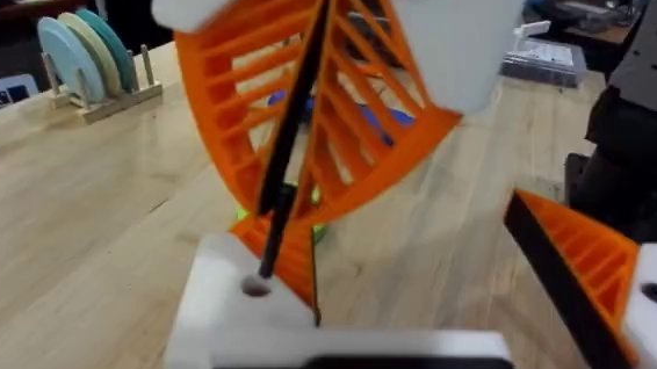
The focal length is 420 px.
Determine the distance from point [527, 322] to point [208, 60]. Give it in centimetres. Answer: Close to 33.4 centimetres.
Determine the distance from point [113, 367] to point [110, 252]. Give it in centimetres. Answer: Close to 11.4 centimetres.
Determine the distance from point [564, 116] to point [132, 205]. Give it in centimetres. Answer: Close to 63.0 centimetres.
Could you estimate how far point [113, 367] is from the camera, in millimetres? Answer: Around 288 millimetres.
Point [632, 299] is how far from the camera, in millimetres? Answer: It's about 141 millimetres away.
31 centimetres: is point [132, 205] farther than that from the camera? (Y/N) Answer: Y.
